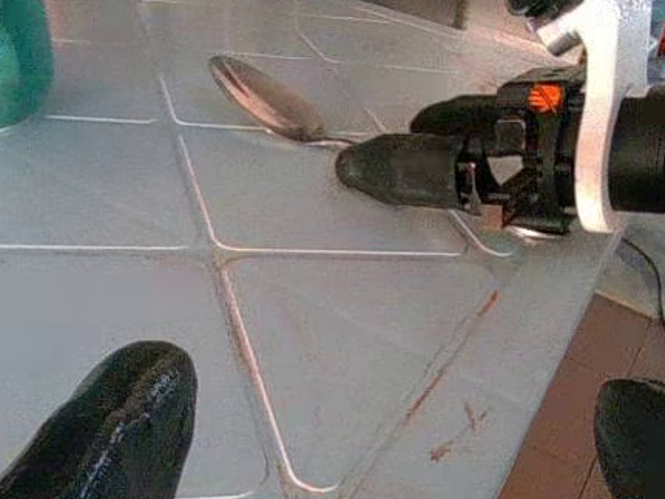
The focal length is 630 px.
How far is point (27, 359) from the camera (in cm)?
18.3
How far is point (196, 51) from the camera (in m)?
0.39
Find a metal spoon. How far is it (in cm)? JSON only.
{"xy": [281, 112], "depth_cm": 30.0}
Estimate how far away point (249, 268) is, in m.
0.23
